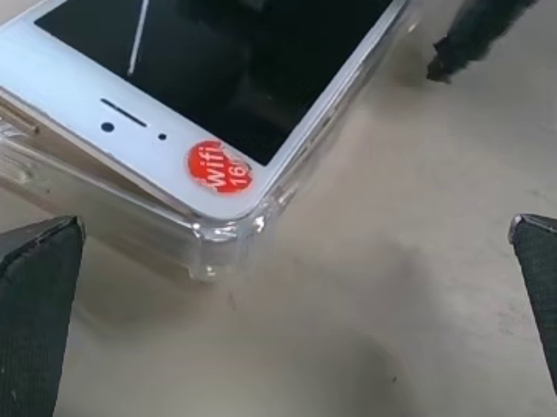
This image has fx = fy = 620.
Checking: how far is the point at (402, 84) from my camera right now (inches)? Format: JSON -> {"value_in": 6}
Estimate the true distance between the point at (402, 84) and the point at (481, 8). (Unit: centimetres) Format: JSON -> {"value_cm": 3}
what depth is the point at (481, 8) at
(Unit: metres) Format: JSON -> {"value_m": 0.15}
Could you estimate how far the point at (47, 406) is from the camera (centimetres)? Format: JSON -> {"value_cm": 8}
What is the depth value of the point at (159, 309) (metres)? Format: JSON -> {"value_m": 0.11}
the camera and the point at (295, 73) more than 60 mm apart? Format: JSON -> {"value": true}
